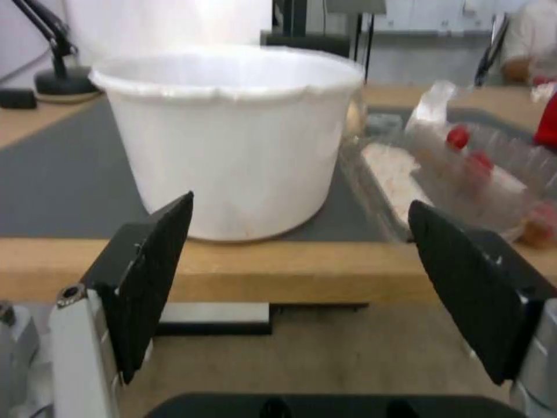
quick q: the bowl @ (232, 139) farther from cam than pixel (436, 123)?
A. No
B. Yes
A.

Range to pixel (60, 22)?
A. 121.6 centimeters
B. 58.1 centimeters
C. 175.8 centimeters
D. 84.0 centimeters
B.

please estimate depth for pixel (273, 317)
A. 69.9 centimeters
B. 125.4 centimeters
B.

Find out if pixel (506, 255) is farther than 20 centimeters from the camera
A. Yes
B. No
B.

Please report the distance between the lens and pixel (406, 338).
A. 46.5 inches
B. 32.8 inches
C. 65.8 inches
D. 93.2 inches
A.

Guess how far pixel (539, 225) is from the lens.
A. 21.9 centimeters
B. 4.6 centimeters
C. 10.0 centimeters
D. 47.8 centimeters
A.

